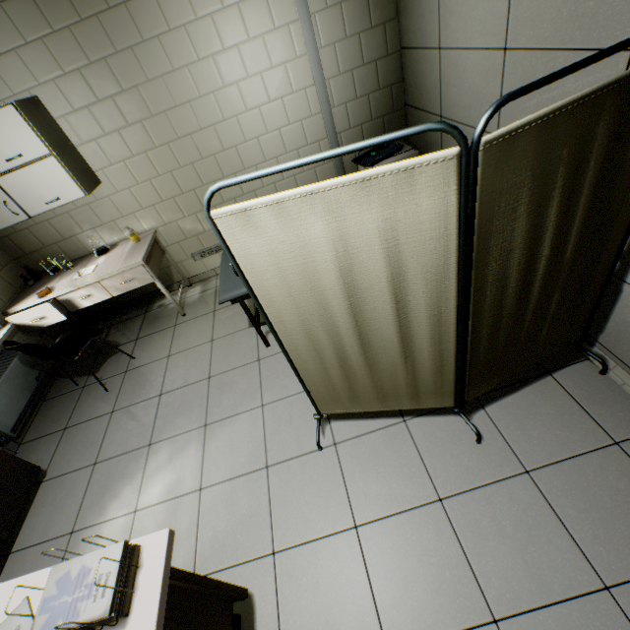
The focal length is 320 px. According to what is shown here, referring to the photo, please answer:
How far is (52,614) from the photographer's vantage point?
1.03 m

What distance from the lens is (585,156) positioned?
3.68ft

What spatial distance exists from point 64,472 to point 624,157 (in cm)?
409

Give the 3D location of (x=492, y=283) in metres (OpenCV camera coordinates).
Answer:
(0.76, -0.13, 1.36)

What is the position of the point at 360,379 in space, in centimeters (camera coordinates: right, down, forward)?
(27, 38, 184)

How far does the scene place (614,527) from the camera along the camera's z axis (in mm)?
1494

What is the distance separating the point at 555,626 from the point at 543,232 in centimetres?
166

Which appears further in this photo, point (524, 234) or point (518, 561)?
point (518, 561)

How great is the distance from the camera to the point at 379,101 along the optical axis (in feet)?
11.0

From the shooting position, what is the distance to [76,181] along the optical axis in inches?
116

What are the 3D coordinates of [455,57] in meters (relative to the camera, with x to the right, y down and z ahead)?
(1.05, -1.93, 2.36)

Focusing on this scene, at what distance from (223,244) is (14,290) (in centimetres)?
381

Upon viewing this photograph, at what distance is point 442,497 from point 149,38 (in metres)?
4.16

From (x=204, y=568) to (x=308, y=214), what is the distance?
82.7 inches

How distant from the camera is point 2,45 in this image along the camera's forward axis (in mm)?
2594

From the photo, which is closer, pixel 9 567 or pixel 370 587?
pixel 370 587

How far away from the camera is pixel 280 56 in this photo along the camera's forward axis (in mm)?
2971

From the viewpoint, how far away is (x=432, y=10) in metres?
2.43

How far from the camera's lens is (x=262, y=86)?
10.1ft

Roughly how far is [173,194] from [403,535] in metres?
3.78

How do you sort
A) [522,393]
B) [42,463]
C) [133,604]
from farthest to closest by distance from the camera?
[42,463]
[522,393]
[133,604]

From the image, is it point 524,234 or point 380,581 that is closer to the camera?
point 524,234

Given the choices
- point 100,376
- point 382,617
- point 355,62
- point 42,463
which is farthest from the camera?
point 100,376
